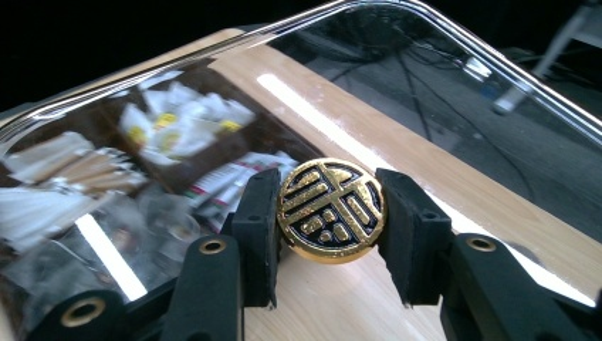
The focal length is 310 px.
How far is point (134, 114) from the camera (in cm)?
33.6
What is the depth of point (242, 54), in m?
0.505
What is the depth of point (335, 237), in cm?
8.1
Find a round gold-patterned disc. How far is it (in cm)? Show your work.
Pixel: (331, 201)
Edge pixels: (279, 198), (382, 224)
Size in pixels = √((382 − 279)² + (224 − 198)²) = 106 px
Real size ≈ 2.9 cm
Distance = focal length × real size / size in pixels = 310 × 2.9 / 106 = 8.5 cm
